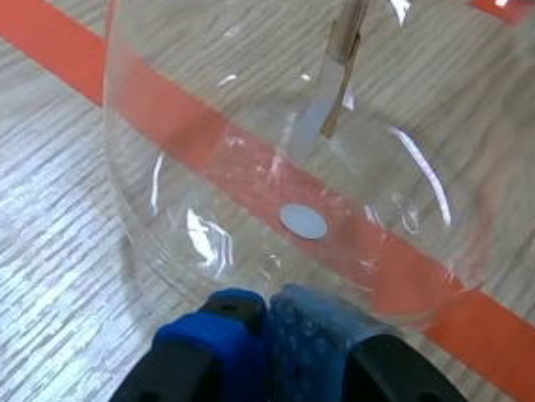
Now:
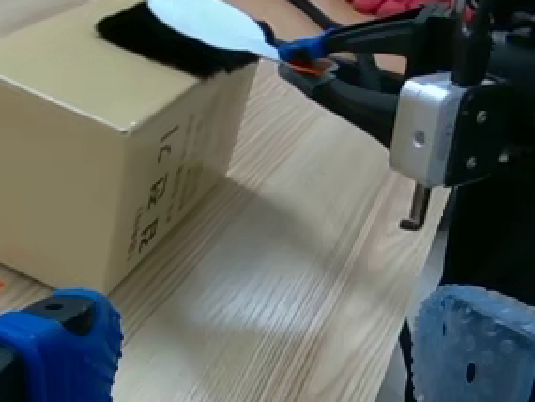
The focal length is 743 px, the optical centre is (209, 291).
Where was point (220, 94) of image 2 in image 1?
out of view
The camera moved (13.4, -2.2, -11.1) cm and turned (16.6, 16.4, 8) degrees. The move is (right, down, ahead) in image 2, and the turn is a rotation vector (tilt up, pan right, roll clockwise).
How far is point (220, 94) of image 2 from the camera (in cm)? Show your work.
Match in image 1: out of view, so can't triangulate
Estimated depth ~ 42.1 cm
